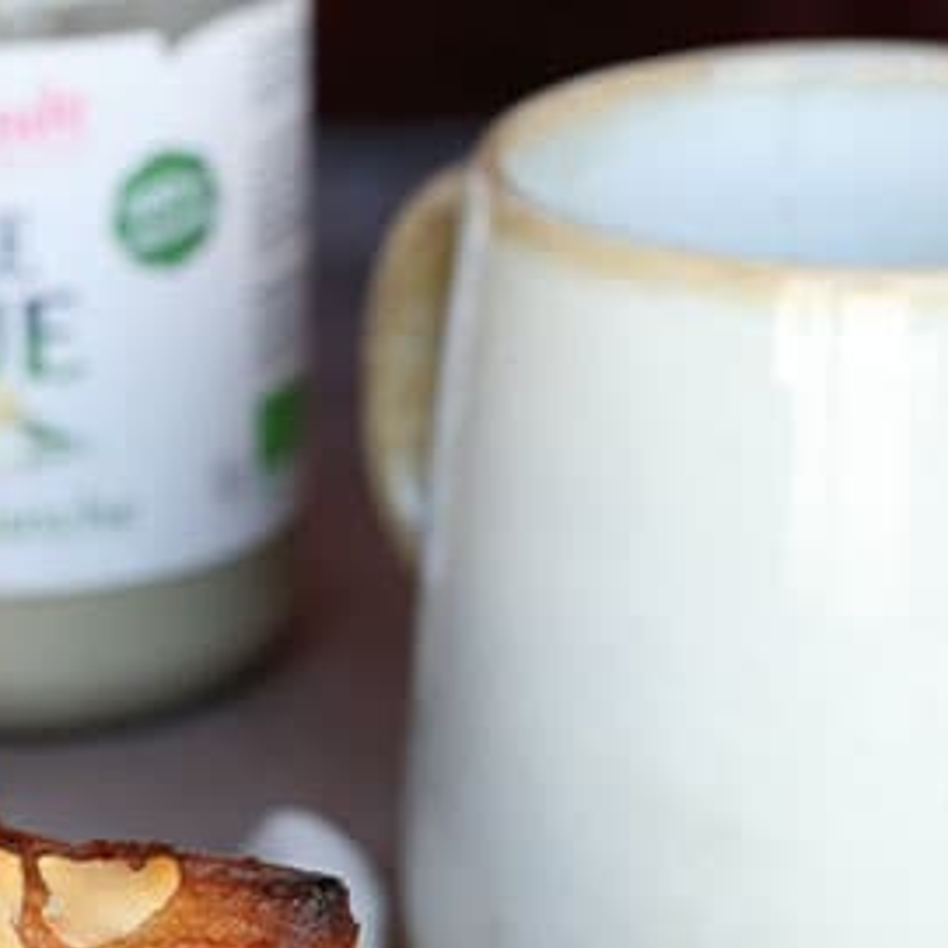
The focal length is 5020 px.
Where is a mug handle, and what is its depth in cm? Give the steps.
Position in the image: (407, 355)
Edges: (407, 561), (432, 176)
Size in the image = √((432 - 407)² + (561 - 176)²) = 386 px
Physical size ≈ 4.2 cm
Depth = focal length · physical size / size in the image = 5020 · 4.2 / 386 = 54.6 cm
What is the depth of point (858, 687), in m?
0.47
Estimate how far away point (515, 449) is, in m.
0.49
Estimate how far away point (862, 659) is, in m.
0.47
